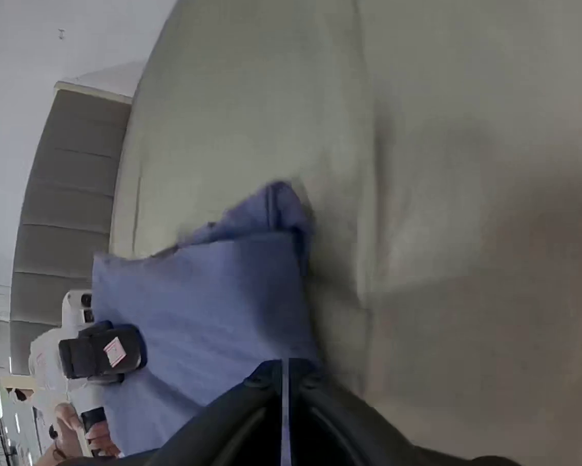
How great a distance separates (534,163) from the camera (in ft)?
0.223

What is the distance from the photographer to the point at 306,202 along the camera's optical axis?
14.5 cm

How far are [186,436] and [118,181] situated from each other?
103.6 cm

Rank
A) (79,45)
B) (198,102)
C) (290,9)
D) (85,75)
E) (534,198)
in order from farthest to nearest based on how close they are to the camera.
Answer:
(85,75), (79,45), (198,102), (290,9), (534,198)

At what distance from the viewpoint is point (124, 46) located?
0.861 m

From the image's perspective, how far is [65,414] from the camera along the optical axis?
216mm

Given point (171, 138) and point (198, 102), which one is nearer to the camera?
point (198, 102)

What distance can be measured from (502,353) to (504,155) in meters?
0.063

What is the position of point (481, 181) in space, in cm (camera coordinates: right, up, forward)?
(6.3, 1.8, 8.2)

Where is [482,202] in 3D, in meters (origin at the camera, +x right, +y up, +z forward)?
(0.063, 0.010, 0.082)

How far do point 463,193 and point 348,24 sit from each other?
112 millimetres

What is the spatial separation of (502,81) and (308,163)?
9.7cm

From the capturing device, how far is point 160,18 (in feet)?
2.597

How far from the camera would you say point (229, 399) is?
0.248 ft

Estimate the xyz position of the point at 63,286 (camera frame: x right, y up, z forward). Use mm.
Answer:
(-739, -167, 745)

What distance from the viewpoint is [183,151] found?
1.002ft

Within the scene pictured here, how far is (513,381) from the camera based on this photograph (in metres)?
0.066

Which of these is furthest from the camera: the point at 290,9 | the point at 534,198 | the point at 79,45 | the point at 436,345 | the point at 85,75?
the point at 85,75

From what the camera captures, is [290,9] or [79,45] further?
[79,45]

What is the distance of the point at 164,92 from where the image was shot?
469 millimetres

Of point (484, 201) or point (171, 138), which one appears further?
point (171, 138)

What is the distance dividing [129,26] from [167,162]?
90.3 centimetres

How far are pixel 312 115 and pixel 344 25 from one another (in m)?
0.057
